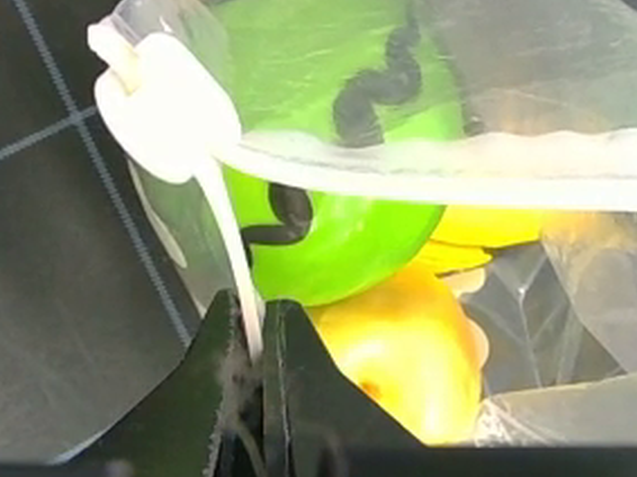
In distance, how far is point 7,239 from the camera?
0.987 ft

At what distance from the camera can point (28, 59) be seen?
295 millimetres

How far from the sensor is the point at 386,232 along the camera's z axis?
211 millimetres

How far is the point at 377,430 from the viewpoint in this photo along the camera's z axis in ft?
0.287

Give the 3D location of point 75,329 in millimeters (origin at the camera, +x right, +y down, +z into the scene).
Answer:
(-87, 33, 316)

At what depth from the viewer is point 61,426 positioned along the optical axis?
31.9 cm

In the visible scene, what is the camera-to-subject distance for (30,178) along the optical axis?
301mm

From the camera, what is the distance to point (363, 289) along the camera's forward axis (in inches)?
9.03

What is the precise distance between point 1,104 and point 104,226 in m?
0.055

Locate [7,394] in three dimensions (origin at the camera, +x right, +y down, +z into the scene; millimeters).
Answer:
(-110, 55, 309)

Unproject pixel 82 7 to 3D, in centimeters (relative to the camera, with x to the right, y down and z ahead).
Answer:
(-8.2, -8.0, 30.0)

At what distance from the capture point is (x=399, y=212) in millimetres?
209

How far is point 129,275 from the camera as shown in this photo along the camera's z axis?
12.64 inches

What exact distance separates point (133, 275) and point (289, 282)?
0.417ft
